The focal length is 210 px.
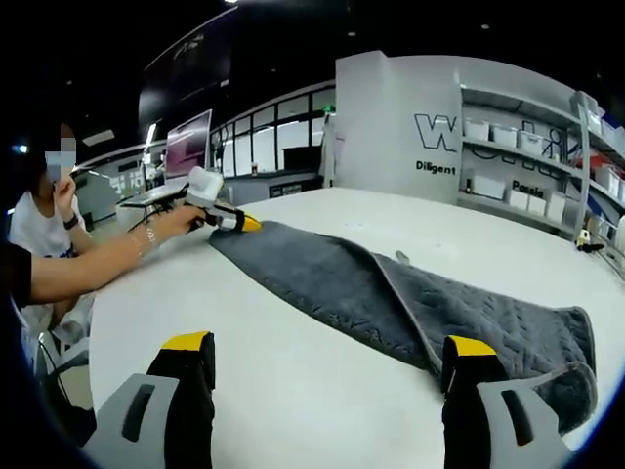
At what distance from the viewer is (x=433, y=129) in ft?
6.542

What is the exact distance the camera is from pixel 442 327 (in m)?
0.171

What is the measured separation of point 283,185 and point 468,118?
7.304 ft

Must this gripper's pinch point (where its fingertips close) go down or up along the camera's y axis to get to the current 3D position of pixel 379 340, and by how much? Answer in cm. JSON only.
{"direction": "down", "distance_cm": 3.6}

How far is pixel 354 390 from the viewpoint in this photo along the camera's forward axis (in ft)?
0.443

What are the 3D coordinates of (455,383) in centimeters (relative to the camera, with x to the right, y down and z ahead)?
(5.7, 6.0, 6.0)

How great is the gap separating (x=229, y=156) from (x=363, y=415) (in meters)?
6.596

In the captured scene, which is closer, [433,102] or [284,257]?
[284,257]

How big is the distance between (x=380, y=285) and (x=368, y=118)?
8.971ft

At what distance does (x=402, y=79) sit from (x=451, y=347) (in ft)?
9.709

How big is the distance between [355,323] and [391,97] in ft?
9.316

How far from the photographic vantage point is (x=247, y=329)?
198 millimetres

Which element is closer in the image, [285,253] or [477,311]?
[477,311]

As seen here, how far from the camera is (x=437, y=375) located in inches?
5.33

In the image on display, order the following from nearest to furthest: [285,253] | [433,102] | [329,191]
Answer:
[285,253] < [329,191] < [433,102]

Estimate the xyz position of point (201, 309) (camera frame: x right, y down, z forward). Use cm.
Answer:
(-15.6, 8.3, 22.1)

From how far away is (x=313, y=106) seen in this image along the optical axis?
3.330 meters

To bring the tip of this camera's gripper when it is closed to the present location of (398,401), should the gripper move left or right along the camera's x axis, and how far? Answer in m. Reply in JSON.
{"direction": "right", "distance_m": 0.048}

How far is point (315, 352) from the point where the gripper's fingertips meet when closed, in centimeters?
6.9

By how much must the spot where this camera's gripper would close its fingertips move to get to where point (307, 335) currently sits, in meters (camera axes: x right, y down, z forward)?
(-0.028, 0.038, 0.068)

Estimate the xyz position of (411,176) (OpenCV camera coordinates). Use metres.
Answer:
(1.111, -0.856, 2.360)

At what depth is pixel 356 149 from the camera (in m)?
2.553

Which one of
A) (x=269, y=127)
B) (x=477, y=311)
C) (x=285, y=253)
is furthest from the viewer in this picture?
(x=269, y=127)

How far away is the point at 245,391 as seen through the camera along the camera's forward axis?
12.9cm

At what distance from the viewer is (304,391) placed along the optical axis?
0.135m

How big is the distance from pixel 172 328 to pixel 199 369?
17.8 cm

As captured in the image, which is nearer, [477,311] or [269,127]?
[477,311]
